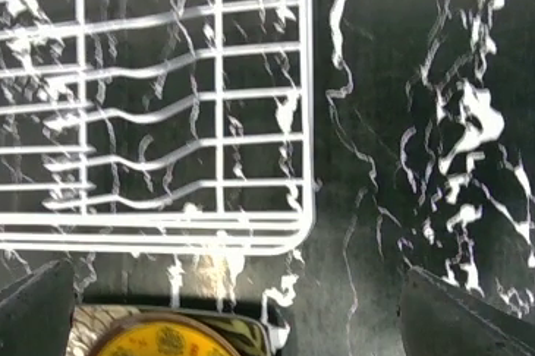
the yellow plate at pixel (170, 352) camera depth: 0.412m.
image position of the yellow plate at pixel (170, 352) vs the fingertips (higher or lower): Lower.
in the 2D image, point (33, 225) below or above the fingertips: Above.
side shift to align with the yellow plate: 0.046m left.
